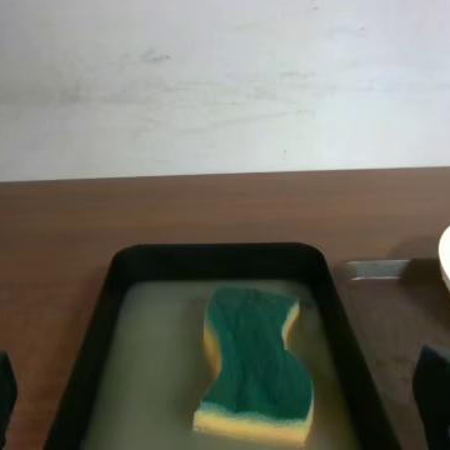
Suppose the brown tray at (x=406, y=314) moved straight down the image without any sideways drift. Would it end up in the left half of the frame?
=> No.
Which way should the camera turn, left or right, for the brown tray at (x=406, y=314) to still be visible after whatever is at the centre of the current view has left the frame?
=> Right.
